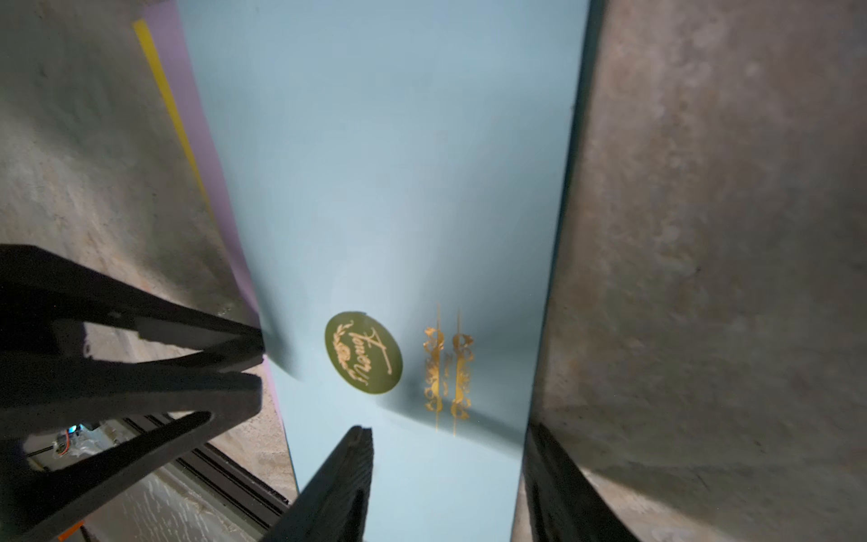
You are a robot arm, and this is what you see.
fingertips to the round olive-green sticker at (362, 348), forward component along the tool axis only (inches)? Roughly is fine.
1 in.
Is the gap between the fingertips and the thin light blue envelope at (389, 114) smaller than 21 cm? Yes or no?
Yes.
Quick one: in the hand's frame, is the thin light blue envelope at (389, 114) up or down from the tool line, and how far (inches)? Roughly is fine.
Up 3 in.
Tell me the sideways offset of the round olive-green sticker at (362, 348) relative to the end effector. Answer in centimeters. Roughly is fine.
Left 3 cm.
